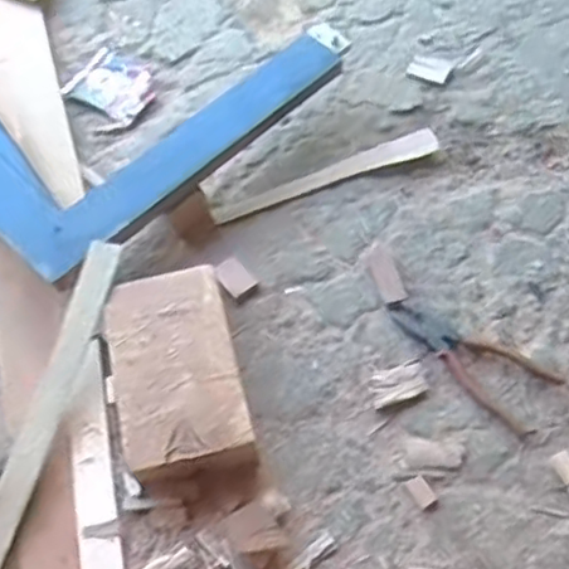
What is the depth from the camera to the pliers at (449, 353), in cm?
83.9
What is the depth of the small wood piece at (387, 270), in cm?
89.3
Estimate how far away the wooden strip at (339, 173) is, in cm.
95.2
